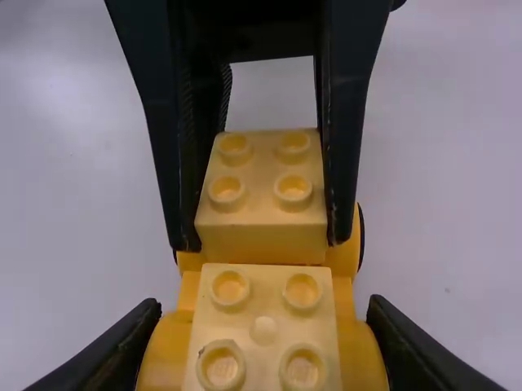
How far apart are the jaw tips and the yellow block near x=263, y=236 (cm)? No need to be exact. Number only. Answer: 3
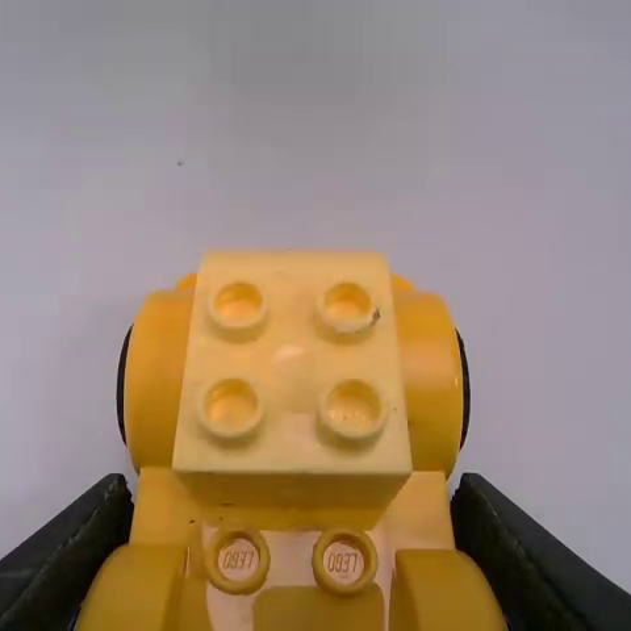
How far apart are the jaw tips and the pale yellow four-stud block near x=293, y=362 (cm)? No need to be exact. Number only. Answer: 3
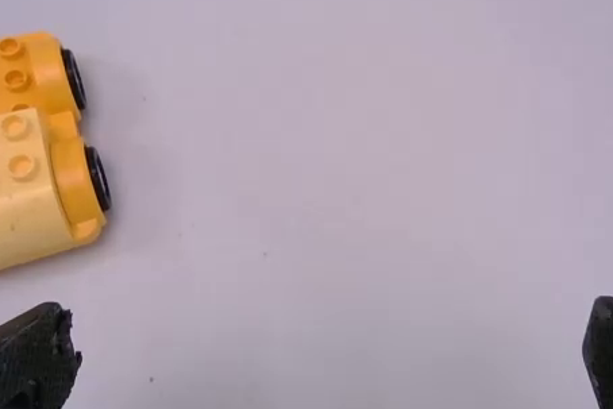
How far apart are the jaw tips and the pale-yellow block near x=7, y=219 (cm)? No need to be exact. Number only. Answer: 14
